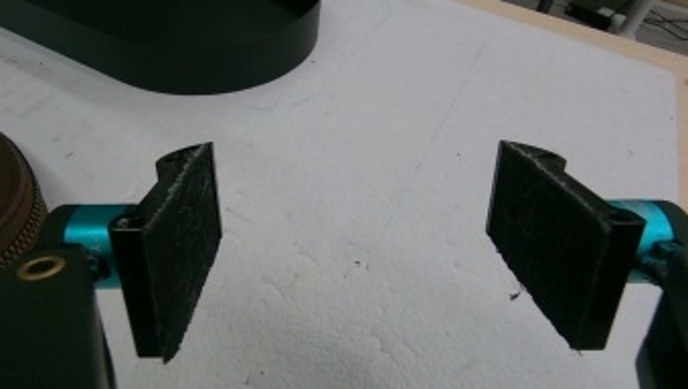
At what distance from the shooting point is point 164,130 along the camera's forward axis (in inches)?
8.62

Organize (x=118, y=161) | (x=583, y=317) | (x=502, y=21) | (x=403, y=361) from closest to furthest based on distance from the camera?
(x=583, y=317) → (x=403, y=361) → (x=118, y=161) → (x=502, y=21)

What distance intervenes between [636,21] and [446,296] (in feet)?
5.91

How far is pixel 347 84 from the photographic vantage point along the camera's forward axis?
26.3 cm

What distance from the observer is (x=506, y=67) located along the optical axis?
0.967 feet

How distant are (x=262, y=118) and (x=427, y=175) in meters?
0.09

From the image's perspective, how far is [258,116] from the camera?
23.4 cm

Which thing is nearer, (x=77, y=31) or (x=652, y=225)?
(x=652, y=225)

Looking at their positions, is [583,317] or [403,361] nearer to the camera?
[583,317]

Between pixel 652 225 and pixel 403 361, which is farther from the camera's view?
pixel 403 361

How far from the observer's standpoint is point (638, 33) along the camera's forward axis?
176.6 cm

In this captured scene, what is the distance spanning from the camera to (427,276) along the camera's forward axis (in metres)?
0.18

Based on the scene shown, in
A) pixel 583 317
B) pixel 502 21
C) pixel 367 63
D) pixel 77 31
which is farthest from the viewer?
pixel 502 21

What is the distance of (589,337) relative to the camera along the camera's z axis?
3.22 inches

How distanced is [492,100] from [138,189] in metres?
0.20

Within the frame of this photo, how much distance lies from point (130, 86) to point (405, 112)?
15.5 cm

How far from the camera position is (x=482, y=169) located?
227 millimetres

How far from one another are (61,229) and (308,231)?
11.7 cm

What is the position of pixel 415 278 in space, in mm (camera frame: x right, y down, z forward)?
(29, 34, 179)

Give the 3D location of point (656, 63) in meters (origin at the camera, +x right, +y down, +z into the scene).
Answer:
(0.234, -0.098, 0.342)

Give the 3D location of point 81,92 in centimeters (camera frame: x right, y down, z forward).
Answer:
(-14.3, -5.6, 23.1)

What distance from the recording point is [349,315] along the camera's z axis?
0.17 meters

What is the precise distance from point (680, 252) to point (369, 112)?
0.19 meters
